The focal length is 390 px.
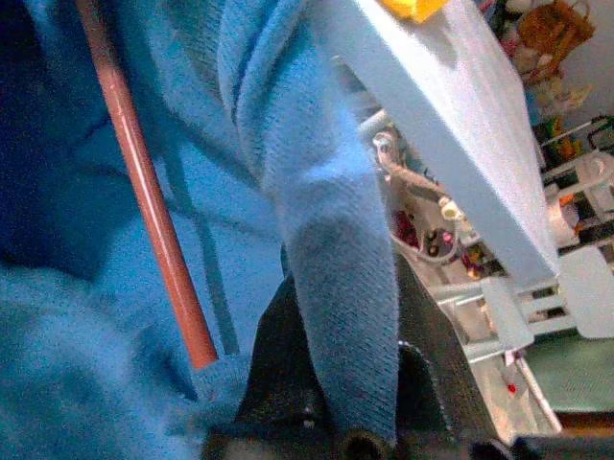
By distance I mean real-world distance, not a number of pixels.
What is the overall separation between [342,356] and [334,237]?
0.060ft

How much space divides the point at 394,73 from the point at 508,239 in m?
0.22

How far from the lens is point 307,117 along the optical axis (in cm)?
6.0

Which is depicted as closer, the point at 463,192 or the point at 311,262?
the point at 311,262

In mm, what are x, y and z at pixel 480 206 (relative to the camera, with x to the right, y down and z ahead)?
(189, -22, 422)

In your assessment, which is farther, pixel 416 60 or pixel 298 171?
pixel 416 60

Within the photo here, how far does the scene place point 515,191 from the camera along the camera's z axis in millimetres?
463

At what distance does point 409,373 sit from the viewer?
0.06 metres

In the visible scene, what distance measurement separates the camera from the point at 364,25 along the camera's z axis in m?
0.36

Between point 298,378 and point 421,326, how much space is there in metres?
0.02

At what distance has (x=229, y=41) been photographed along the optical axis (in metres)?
0.07

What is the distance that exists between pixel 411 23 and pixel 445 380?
0.46 meters

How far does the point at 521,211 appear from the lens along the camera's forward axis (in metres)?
0.44

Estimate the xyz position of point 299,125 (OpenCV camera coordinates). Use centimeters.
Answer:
(-0.1, -1.6, 6.1)

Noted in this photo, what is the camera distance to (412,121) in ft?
1.29

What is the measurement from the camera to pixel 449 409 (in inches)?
2.22

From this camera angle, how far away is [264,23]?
62mm

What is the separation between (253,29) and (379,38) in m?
0.34

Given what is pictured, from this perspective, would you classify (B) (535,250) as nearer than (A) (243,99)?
No

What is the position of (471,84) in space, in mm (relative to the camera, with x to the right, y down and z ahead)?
(224, -193, 526)

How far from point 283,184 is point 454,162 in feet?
1.24
